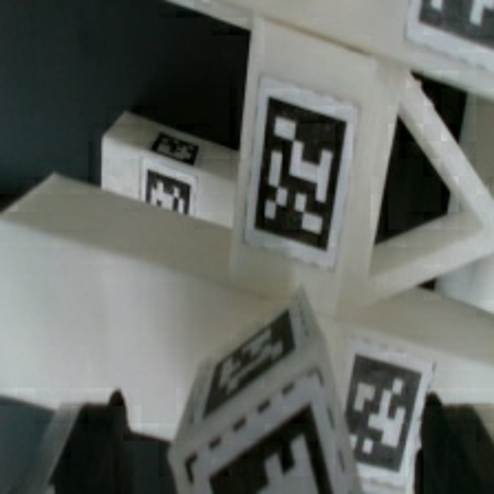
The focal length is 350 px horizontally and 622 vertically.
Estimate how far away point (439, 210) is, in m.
0.20
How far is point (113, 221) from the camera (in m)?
0.10
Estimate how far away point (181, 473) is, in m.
0.06
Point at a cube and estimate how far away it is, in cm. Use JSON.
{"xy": [263, 415], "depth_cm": 6.2}
